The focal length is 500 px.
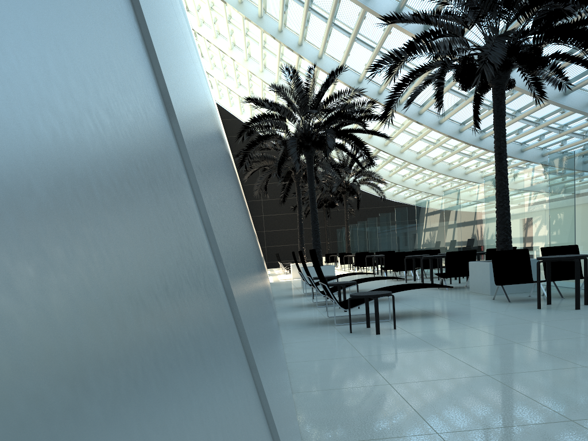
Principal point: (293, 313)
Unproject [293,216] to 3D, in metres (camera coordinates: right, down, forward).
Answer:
(-0.07, -7.77, 39.91)

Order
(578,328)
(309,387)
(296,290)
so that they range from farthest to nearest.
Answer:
(296,290) → (578,328) → (309,387)

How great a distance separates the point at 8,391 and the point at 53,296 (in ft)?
0.31

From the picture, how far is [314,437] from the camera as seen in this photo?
10.00 feet

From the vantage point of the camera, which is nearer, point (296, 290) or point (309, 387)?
point (309, 387)

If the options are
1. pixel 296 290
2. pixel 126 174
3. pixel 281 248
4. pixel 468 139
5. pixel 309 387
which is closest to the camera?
pixel 126 174

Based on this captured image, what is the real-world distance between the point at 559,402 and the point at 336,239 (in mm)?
37596

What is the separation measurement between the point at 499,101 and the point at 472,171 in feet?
59.1

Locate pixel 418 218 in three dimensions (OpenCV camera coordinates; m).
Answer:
(4.51, -3.44, 18.08)

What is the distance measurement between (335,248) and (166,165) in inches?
1569

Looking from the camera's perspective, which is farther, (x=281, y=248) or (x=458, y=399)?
(x=281, y=248)

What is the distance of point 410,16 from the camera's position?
376 inches

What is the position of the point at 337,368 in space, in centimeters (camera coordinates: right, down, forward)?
(41, 52, 477)

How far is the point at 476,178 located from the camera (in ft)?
91.0

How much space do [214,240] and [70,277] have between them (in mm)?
1054

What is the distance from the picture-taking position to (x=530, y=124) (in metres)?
18.6

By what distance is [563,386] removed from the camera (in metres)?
3.67

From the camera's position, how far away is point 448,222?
50.2 ft

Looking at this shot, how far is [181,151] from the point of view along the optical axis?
136cm

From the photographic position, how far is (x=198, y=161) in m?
1.65

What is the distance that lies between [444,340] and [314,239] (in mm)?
10382

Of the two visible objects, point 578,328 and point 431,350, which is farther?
point 578,328

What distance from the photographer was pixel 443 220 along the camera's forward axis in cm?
1677
